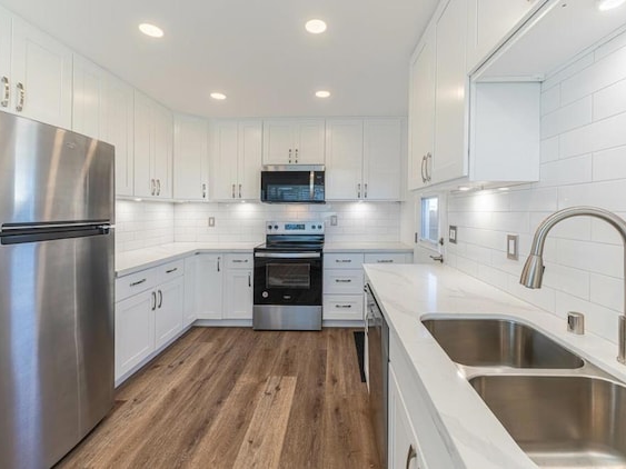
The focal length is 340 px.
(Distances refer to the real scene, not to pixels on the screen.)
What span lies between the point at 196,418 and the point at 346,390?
3.24 feet

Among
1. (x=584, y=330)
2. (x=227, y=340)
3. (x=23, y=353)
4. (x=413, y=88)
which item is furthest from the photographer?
(x=227, y=340)

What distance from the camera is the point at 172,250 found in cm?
344

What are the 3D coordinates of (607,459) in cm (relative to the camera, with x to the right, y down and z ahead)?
(70, 53, 79)

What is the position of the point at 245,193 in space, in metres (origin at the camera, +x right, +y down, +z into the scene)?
(-0.76, -0.46, 3.92)

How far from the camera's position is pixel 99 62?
8.18ft

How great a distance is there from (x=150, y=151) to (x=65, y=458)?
243 cm

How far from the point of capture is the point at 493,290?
162cm

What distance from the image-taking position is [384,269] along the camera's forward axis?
2.20m

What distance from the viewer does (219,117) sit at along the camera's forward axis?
3.83 m

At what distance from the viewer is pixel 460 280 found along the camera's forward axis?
186 centimetres

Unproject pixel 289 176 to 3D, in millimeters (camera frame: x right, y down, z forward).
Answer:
(-244, -622, 3671)

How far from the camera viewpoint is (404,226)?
13.0 feet

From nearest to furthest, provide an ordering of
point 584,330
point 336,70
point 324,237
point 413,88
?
point 584,330, point 413,88, point 336,70, point 324,237

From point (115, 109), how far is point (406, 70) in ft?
7.40

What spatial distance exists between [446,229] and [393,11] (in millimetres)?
1392

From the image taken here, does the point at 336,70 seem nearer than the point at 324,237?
Yes

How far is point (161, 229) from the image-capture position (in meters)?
3.89

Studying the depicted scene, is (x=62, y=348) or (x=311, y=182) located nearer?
(x=62, y=348)

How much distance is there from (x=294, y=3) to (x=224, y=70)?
3.26 ft

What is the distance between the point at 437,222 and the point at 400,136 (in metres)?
1.44

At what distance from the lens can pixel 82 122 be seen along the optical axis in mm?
2392

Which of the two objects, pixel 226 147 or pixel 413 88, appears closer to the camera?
pixel 413 88
